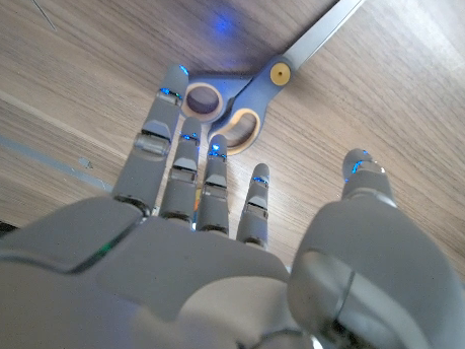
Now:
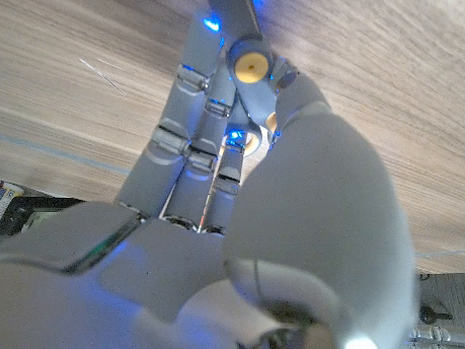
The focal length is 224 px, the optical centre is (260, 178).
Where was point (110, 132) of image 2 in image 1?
[32, 89]
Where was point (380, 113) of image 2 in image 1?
[318, 82]
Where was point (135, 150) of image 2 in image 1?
[63, 124]
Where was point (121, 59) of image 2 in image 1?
out of view
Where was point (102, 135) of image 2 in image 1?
[21, 93]
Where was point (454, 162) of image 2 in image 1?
[390, 159]
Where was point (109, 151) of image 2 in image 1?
[27, 123]
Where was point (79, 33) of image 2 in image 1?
out of view
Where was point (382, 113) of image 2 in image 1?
[319, 82]
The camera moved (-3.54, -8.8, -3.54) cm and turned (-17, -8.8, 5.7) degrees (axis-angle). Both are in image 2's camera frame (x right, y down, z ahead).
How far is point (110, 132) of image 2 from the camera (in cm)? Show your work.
Same point in image 1: (32, 89)
Lens distortion: small, but non-square pixels can throw off triangulation
Estimated depth ≈ 28.8 cm
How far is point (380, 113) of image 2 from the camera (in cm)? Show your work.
Same point in image 1: (318, 82)
Lens distortion: small, but non-square pixels can throw off triangulation
Estimated depth ≈ 19.6 cm
